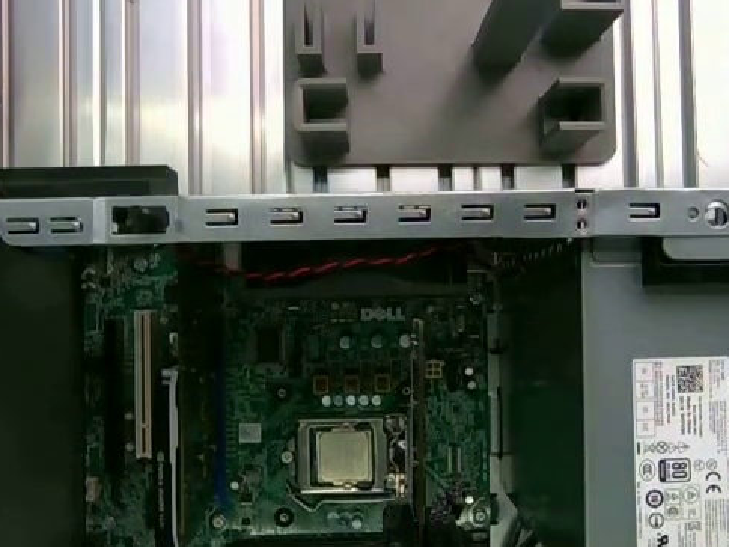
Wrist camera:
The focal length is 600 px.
<question>Please report the distance between the lens and the power supply at (684, 424). Measure in inches.</question>
<answer>Around 8.5 in.</answer>
<question>depth of the spot at (329, 451)
Measure in inches.</question>
<answer>13.8 in from the camera.</answer>
<question>Distance of the spot at (264, 347) relative to the power supply at (684, 424) in inches?</question>
<answer>Best guess: 9.0 in.</answer>
<question>What's the depth to the spot at (365, 391) in inches?</question>
<answer>14.0 in from the camera.</answer>
<question>Checking: how far is the spot at (109, 368) from my camera right now in inches?</question>
<answer>That's 14.0 in.</answer>
